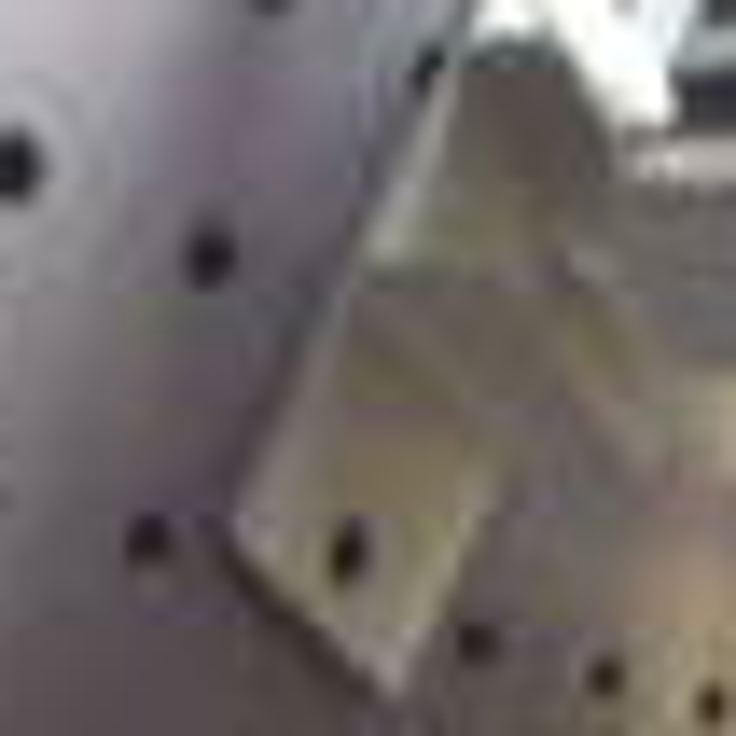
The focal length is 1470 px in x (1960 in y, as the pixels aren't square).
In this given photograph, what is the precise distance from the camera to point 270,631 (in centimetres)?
17.0

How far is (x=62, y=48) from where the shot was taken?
0.488ft

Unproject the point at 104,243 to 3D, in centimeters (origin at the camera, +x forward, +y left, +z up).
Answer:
(15.3, 2.8, 1.0)

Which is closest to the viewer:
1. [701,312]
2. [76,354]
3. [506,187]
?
[701,312]

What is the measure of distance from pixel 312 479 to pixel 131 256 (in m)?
0.029

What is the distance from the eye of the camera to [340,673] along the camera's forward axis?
176 millimetres

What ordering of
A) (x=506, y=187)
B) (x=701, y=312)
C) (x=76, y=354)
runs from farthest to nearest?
(x=506, y=187) > (x=76, y=354) > (x=701, y=312)

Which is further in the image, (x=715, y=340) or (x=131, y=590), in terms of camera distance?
(x=131, y=590)

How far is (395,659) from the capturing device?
176 millimetres

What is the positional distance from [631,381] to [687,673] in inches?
2.62

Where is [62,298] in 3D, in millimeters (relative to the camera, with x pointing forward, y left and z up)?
(151, 32, 5)

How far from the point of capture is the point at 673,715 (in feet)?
0.699

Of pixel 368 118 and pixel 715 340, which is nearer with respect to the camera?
pixel 715 340

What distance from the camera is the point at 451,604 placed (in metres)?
0.186

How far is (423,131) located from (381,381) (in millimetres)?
23

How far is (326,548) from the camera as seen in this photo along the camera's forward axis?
0.178 m

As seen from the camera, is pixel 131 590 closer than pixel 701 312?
No

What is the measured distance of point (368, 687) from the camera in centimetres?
17.9

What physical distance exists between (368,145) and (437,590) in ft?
0.137

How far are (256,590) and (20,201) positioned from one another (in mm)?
43

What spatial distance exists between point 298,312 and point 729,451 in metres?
0.080

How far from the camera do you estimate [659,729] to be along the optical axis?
0.694 ft

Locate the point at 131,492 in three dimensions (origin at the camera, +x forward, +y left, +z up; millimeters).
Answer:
(158, 26, -10)
